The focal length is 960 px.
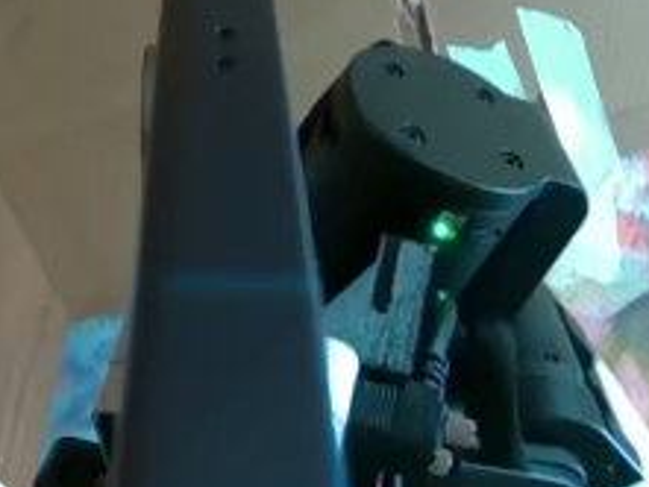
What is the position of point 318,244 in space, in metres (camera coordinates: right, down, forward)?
(-0.002, 0.001, 0.247)

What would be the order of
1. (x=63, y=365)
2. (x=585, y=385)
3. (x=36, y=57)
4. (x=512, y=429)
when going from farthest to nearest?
1. (x=63, y=365)
2. (x=36, y=57)
3. (x=585, y=385)
4. (x=512, y=429)

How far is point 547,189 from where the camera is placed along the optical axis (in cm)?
24.7

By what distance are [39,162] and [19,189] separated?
0.124ft

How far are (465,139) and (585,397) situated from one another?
107 millimetres

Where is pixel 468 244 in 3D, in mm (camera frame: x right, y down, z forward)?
(34, 1, 239)

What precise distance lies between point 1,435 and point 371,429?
68.0 centimetres

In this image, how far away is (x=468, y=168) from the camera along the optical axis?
0.760ft

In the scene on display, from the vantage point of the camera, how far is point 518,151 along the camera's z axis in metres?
0.248

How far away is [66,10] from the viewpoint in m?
0.862

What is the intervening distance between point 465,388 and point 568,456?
4.1 cm

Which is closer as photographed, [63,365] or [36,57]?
[36,57]

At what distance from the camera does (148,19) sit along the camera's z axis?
0.875 metres

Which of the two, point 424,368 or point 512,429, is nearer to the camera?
point 424,368

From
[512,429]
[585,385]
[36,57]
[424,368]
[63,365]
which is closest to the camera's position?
[424,368]

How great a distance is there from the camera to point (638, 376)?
1165 mm

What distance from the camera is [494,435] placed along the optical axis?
11.33 inches

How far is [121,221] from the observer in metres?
0.975

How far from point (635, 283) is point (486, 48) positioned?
13.38 inches

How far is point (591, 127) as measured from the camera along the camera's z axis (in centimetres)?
98.8

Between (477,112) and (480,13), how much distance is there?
688mm

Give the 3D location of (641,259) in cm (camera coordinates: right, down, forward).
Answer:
(34.2, 1.9, 108.0)
